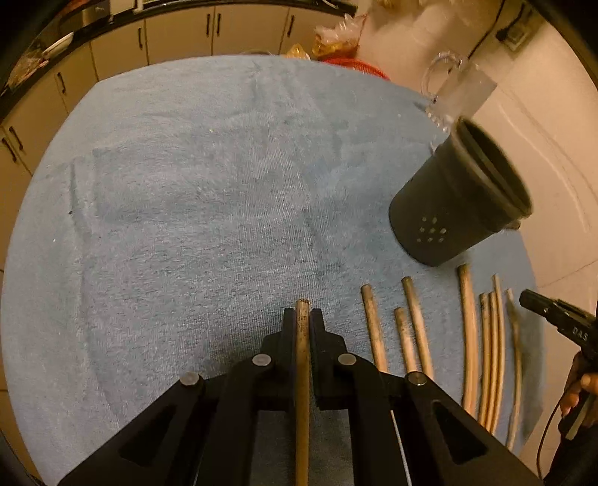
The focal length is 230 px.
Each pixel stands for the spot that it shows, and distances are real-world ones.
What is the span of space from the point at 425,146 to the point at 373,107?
0.277ft

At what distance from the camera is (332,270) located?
0.455 feet

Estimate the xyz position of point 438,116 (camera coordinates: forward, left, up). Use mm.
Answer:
(279, -237, 238)

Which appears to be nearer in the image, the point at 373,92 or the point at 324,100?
the point at 324,100

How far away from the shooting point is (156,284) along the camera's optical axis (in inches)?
4.35

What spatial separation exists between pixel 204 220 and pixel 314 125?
0.454ft

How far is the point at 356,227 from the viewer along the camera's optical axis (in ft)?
0.511

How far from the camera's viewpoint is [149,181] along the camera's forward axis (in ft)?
0.435

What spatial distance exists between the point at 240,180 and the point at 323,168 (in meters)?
0.067

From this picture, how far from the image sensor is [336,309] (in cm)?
13.0

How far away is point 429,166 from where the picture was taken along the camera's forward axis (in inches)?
4.67

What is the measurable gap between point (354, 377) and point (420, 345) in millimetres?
94

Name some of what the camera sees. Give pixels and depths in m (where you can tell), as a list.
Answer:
- blue cloth (187, 224): 0.128 m
- glass pitcher (456, 94)
- black perforated holder (460, 202): 0.100 m
- loose sticks (405, 331): 0.132 m

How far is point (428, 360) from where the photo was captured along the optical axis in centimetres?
12.7

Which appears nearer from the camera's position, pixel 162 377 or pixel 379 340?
pixel 162 377

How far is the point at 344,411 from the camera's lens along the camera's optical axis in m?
0.108

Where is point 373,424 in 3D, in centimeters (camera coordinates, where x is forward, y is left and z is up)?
(4.6, -2.0, -4.4)

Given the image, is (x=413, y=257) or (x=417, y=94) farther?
(x=417, y=94)
